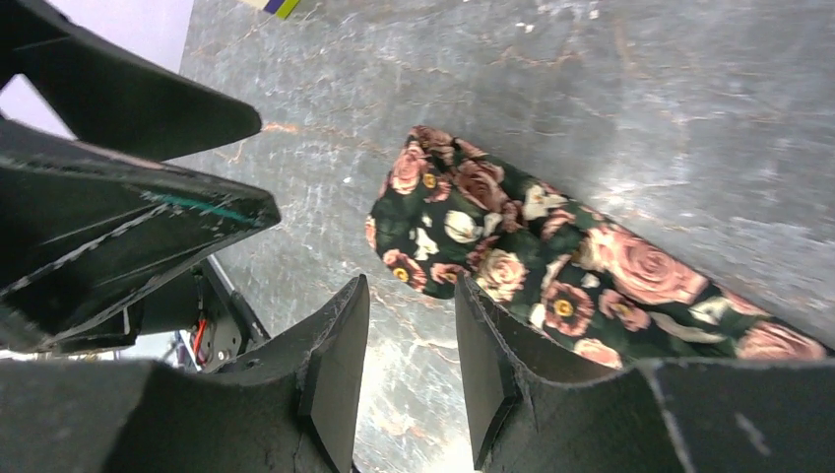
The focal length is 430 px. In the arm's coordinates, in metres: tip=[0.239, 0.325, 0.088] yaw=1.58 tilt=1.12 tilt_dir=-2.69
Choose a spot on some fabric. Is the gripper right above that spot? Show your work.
Fabric: at (468, 217)
Spot straight below the gripper: (506, 280)
Gap right in the picture ≈ 0.001 m
Gap up in the picture ≈ 0.027 m
Picture right, in the arm's axes = (cos(yaw), sin(yaw)) = (cos(1.58), sin(1.58)) = (-0.009, 1.000)
Picture up, in the arm's axes = (-sin(yaw), cos(yaw)) = (-1.000, -0.009)
Move = gap right × picture right + gap up × picture up = 0.001 × (-0.009, 1.000) + 0.027 × (-1.000, -0.009) = (-0.027, 0.001) m
New position = tip + move = (0.239, 0.325) + (-0.027, 0.001) = (0.212, 0.326) m
Length of the move = √((-0.027)² + 0.001²) = 0.027 m
Lined up (within 0.02 m)? 0.027 ≥ 0.02, so no
